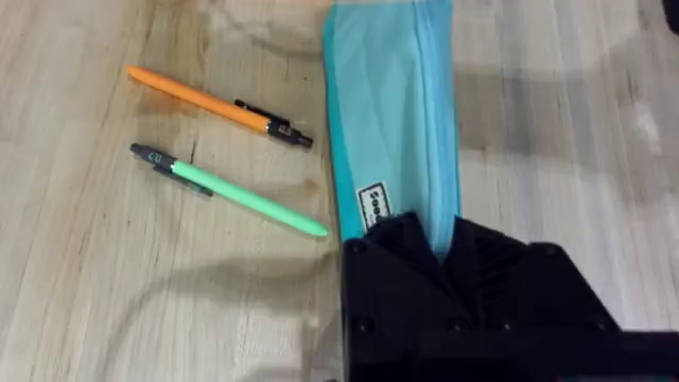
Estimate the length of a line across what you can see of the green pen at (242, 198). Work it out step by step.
Physical size ≈ 14.6 cm
Edges: (130, 149), (326, 236)
Size in the image = √((326 − 130)² + (236 − 149)²) = 214 px
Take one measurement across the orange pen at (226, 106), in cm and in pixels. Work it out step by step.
Physical size ≈ 14.5 cm
Edges: (127, 67), (312, 141)
Size in the image = √((312 − 127)² + (141 − 67)²) = 199 px
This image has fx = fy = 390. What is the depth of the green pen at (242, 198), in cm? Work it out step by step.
Depth = focal length × physical size / size in the image = 390 × 14.6 / 214 = 26.6 cm
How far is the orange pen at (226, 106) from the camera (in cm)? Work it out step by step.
Depth = focal length × physical size / size in the image = 390 × 14.5 / 199 = 28.4 cm
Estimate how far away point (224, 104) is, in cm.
27.4
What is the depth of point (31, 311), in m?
0.24
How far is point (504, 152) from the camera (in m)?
0.29
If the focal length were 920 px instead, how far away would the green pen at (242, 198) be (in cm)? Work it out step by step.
Depth = focal length × physical size / size in the image = 920 × 14.6 / 214 = 62.8 cm
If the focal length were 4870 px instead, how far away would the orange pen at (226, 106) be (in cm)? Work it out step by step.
Depth = focal length × physical size / size in the image = 4870 × 14.5 / 199 = 354.8 cm
